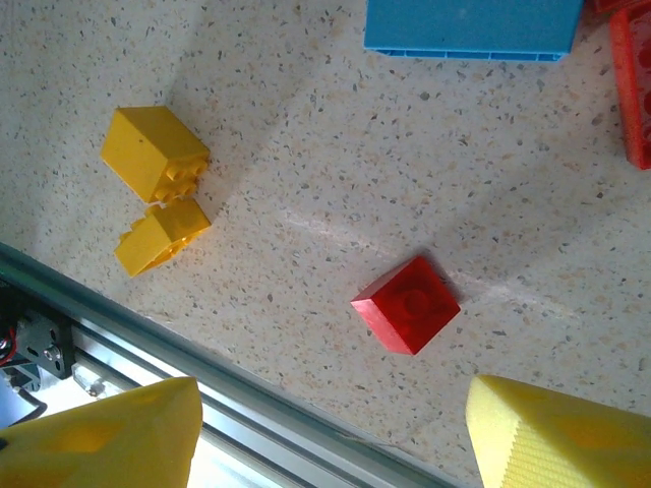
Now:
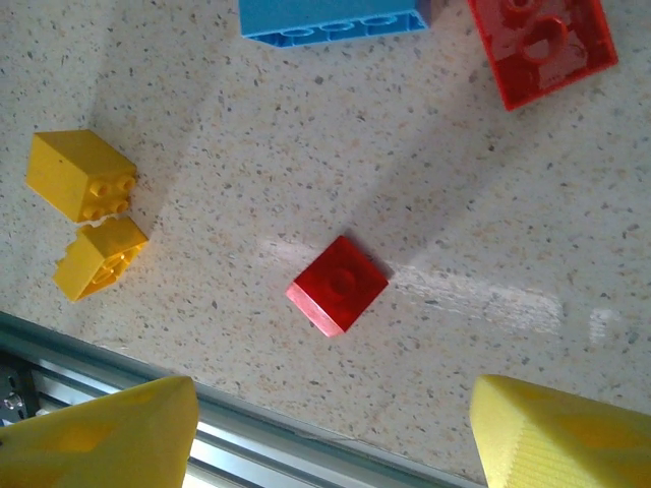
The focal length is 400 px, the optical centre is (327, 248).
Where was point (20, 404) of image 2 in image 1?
[58, 356]
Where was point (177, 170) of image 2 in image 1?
[253, 161]
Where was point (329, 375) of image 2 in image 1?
[377, 383]
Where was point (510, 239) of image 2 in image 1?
[598, 287]
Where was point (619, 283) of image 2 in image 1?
out of view
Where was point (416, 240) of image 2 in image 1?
[497, 272]
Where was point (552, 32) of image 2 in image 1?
out of view
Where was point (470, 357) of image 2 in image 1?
hidden
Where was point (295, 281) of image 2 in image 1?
[369, 294]
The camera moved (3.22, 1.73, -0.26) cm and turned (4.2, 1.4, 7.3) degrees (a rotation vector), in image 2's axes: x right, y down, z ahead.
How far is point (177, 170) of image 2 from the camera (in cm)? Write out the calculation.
Match in image 1: (253, 161)
Lens distortion: small
With the camera's turn undone = (253, 161) rotated by (-4.2, -1.4, -7.3) degrees = (235, 201)
Disparity in x = 235 − 177 = 58 px
Pixels from centre = 235 − 327 = -92 px
Depth = (focal length × move right − pixels from centre × move ahead) ÷ disparity = (400 × 3.22 − (-92) × (-0.26)) ÷ 58 = (1288 − 23.92) ÷ 58 = 1264.08 ÷ 58 = 21.8 cm
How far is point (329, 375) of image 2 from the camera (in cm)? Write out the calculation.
Match in image 1: (377, 383)
Lens distortion: small
With the camera's turn undone = (377, 383) rotated by (-4.2, -1.4, -7.3) degrees = (387, 409)
Disparity in x = 387 − 329 = 58 px
Pixels from centre = 387 − 327 = 60 px
Depth = (focal length × move right − pixels from centre × move ahead) ÷ disparity = (400 × 3.22 − 60 × (-0.26)) ÷ 58 = (1288 − (-15.6)) ÷ 58 = 1303.6 ÷ 58 = 22.5 cm
